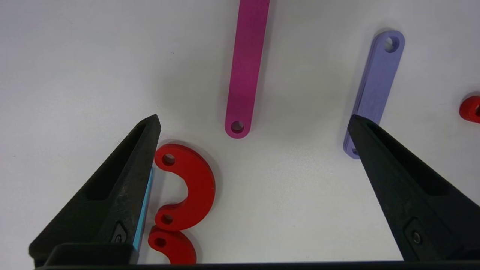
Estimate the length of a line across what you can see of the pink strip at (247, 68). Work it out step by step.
True size ≈ 1.8 cm
Edges: (232, 66), (259, 70)
Apparent size = sqrt((259 - 232)^2 + (70 - 66)^2) = 27 px
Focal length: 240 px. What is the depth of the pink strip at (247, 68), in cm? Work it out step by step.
Distance from the camera = focal length * true size / apparent size = 240 * 1.8 / 27 = 16.0 cm
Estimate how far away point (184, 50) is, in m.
0.16
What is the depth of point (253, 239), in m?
0.20
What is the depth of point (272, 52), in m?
0.16
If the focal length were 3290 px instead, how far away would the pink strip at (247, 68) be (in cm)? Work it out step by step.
Distance from the camera = focal length * true size / apparent size = 3290 * 1.8 / 27 = 219.3 cm
